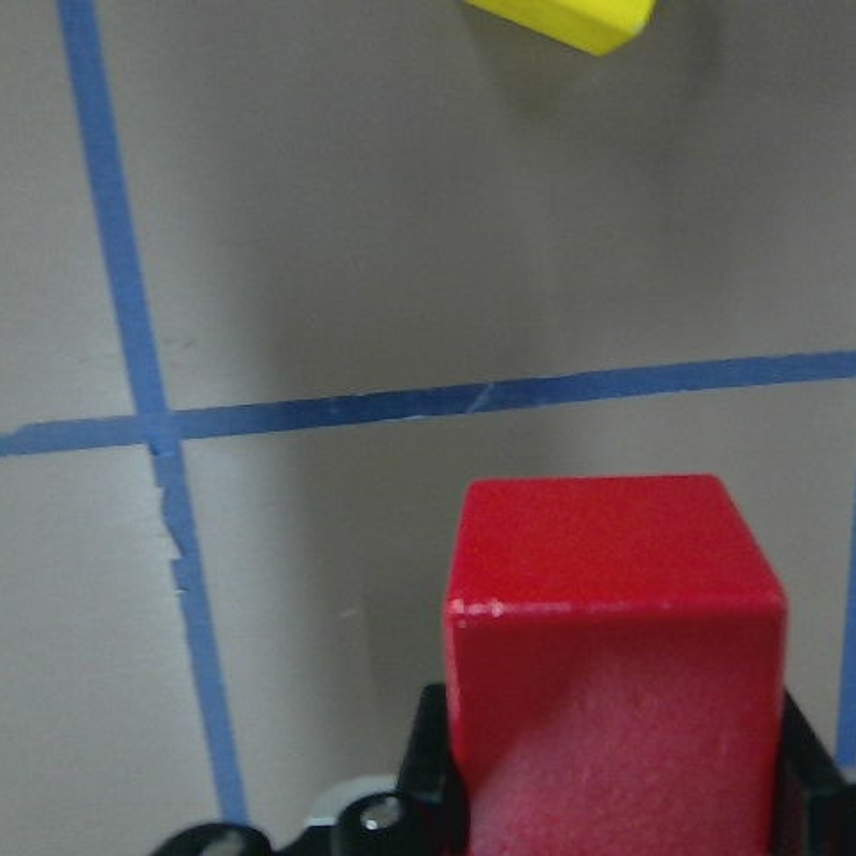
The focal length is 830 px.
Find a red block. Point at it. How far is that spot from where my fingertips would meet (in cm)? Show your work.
Where the fingertips would meet: pixel (600, 727), depth ≈ 16.0 cm
Red block: pixel (616, 605), depth ≈ 11.6 cm
Forward = object depth − fingertip depth = 11.6 − 16.0 = -4.4 cm
Right of the fingertips ≈ -0.1 cm
Down from the fingertips ≈ -3.3 cm
Total distance = √(forward² + right² + down²) = √((-4.4)² + (-0.1)² + (-3.3)²) = 5.5 cm
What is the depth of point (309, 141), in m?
0.244
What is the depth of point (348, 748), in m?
0.308
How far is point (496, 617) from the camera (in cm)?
11.5
